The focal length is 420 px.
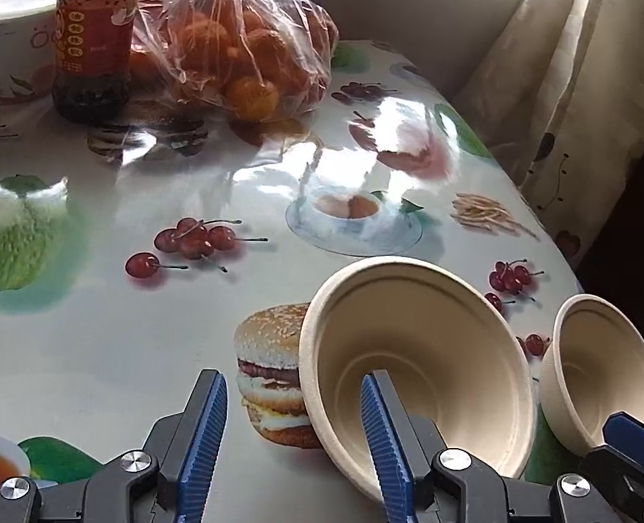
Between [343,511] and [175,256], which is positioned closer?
[343,511]

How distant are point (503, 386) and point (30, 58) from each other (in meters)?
0.393

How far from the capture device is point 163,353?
0.190 metres

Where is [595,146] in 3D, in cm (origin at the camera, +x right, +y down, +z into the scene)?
(36.4, -15.3, 44.9)

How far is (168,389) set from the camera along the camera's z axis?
7.09 inches

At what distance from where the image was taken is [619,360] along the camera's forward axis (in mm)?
261

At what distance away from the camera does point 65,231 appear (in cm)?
20.8

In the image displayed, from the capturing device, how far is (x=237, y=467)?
0.558 feet

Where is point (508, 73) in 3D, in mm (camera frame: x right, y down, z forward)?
(315, -312, 594)

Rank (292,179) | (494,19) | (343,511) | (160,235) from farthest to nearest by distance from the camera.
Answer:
(494,19) > (292,179) > (160,235) > (343,511)

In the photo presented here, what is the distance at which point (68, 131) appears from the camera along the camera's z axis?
10.06 inches

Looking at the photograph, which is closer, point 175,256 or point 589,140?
point 175,256

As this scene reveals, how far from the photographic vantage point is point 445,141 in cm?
40.6

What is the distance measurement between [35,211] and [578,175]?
1.946 ft

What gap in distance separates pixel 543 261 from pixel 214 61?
0.329 metres

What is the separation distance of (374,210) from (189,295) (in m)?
0.157

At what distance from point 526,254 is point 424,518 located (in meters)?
0.328

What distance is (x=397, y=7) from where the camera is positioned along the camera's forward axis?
1.746 feet

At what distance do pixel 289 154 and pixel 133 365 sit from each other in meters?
0.204

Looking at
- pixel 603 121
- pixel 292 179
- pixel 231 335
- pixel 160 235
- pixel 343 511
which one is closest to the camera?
pixel 343 511

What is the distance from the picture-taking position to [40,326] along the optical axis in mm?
171

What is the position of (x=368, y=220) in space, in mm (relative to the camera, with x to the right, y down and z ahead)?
(34, -30, 302)

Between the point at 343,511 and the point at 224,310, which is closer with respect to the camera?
the point at 343,511
